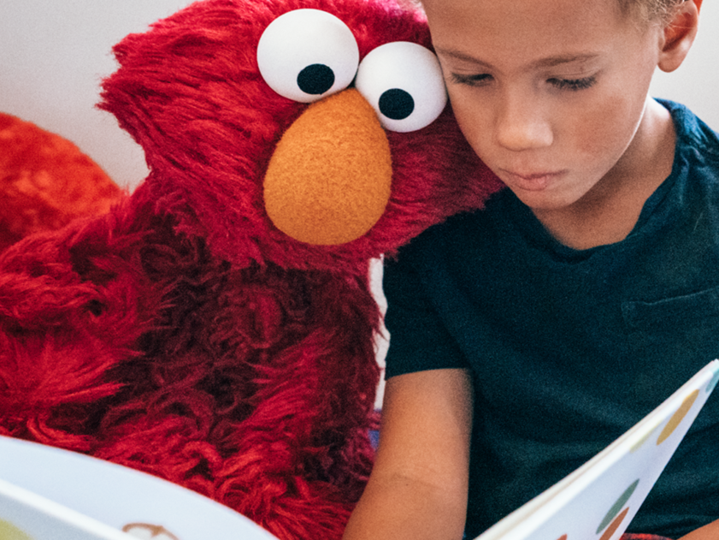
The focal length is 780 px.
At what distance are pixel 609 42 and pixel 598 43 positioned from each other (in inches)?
0.5

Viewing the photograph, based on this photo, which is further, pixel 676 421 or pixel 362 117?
pixel 362 117

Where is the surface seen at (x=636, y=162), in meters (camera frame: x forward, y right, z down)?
(0.61, 0.22, -0.09)

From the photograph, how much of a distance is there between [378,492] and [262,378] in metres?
0.13

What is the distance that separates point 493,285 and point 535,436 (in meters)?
0.13

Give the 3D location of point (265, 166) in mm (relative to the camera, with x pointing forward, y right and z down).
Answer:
(523, -63, -69)

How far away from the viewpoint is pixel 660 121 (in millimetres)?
625

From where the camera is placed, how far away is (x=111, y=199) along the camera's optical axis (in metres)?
1.02

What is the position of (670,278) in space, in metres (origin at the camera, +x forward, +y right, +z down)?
(0.59, 0.24, 0.01)

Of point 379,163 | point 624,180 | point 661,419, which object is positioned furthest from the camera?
point 624,180

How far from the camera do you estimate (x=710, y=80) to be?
0.84 metres

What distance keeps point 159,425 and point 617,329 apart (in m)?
0.37

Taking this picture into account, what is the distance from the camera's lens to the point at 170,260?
650 mm

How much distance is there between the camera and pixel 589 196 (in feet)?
2.05

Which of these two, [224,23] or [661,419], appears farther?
[224,23]

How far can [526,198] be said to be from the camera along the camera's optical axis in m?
0.55

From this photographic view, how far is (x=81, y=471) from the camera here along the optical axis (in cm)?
40

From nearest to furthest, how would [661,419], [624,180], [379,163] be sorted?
[661,419] < [379,163] < [624,180]

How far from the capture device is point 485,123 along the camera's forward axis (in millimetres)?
517

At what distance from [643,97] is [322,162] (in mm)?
226

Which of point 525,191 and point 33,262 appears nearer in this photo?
point 525,191

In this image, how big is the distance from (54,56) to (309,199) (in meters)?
0.81

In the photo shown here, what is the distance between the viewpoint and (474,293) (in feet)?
2.19
